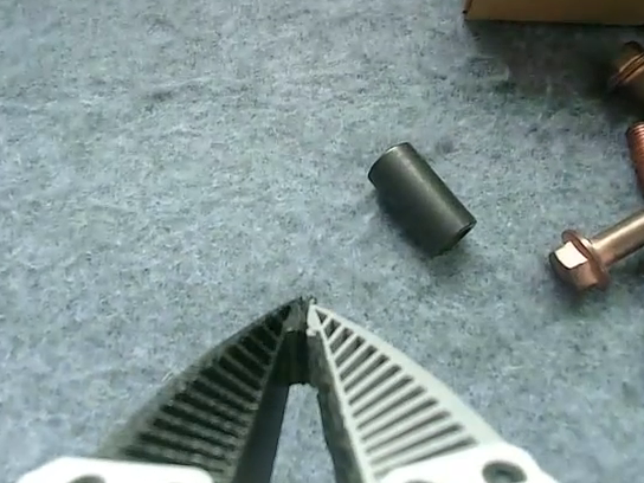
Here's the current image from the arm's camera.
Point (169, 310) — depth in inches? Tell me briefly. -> Point (169, 310) sits 6.7 inches from the camera.
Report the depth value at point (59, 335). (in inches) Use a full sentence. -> From the viewpoint of this photo, point (59, 335) is 6.7 inches away.
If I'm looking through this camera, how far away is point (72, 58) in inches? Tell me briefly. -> Point (72, 58) has a depth from the camera of 8.0 inches.
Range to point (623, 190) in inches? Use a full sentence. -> As far as I can tell, point (623, 190) is 6.8 inches from the camera.
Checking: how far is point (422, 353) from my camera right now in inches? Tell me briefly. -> The camera is separated from point (422, 353) by 6.3 inches.
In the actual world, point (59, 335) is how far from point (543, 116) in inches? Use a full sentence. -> The real-world distance between point (59, 335) and point (543, 116) is approximately 6.9 inches.
